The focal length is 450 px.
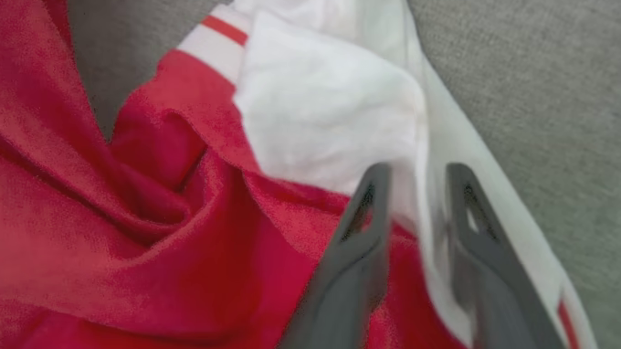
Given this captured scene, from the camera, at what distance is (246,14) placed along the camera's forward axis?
0.12 metres

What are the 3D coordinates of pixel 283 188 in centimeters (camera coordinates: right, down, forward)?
(-0.6, 0.3, 11.8)

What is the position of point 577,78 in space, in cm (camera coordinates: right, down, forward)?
(7.0, -2.6, 10.6)

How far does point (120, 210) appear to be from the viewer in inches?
4.72

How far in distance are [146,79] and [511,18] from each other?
0.350 feet

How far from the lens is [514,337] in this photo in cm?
6.0

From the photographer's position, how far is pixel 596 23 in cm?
10.4

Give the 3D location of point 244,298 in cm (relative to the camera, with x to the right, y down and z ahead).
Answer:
(-1.7, 3.3, 13.0)

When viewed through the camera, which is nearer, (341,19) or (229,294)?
(341,19)

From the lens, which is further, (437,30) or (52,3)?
(52,3)

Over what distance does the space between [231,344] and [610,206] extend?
0.11 m

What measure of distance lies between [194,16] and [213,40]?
20 millimetres

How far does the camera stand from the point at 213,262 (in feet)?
0.40

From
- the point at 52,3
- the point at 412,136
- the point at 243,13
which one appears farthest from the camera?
the point at 52,3

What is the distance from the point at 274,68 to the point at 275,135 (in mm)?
16

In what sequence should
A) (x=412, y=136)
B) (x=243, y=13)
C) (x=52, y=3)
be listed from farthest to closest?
(x=52, y=3) > (x=243, y=13) > (x=412, y=136)

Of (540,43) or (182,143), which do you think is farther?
(182,143)

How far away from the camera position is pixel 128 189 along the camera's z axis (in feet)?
0.42

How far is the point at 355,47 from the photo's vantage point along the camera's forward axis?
3.95 inches

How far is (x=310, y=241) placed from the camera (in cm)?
11.4

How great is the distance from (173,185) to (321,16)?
6.2 centimetres

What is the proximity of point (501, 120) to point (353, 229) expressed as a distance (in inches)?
2.20

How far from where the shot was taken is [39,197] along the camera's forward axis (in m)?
0.11
